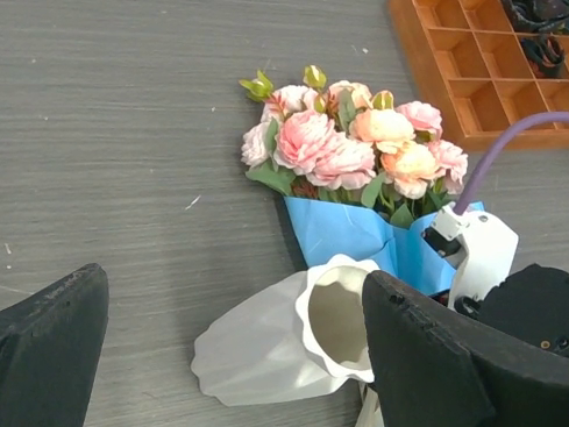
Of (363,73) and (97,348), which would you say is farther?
(363,73)

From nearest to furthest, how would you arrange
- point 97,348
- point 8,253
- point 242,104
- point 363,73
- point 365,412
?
point 97,348 < point 8,253 < point 365,412 < point 242,104 < point 363,73

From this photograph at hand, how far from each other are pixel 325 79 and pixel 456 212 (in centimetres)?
34.9

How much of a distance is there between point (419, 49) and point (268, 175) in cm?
33.9

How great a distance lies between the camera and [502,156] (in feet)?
2.445

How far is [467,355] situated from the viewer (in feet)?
0.273

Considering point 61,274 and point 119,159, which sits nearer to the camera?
point 61,274

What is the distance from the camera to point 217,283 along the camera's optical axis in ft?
1.669

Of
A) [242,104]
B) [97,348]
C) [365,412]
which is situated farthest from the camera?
[242,104]

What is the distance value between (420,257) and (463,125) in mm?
294

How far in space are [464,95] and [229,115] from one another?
1.190ft

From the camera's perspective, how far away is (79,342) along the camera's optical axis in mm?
118

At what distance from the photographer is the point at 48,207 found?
18.50 inches

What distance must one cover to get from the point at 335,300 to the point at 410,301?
0.687 feet

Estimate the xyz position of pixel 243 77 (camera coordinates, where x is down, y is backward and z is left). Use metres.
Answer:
(-0.168, -0.620, 0.052)

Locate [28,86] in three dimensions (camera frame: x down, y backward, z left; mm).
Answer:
(-134, -507, 270)

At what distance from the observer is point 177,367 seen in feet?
1.516

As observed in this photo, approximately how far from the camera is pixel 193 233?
0.519 m

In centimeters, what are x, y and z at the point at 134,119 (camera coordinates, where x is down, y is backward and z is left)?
(-10.4, -54.1, 16.6)

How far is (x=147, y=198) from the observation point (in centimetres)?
51.3

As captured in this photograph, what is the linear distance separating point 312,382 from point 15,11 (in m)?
0.512

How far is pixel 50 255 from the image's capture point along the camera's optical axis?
45.4 cm

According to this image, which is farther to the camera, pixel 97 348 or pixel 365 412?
pixel 365 412
